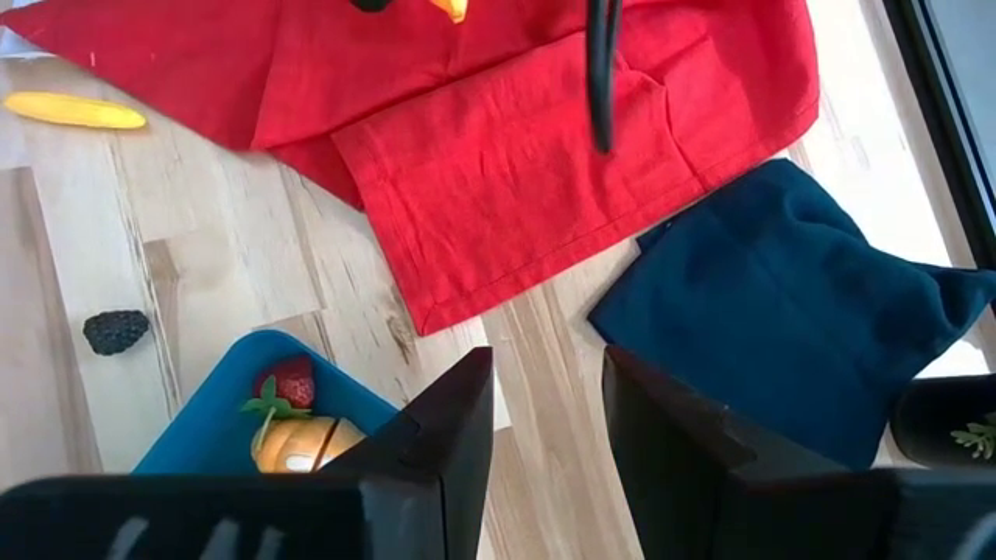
Would the yellow banana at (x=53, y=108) appear on the left or right if this photo were shown mirrored?
right
To push the yellow banana out of the shot without it ever being centred, should the camera turn right or left?
right
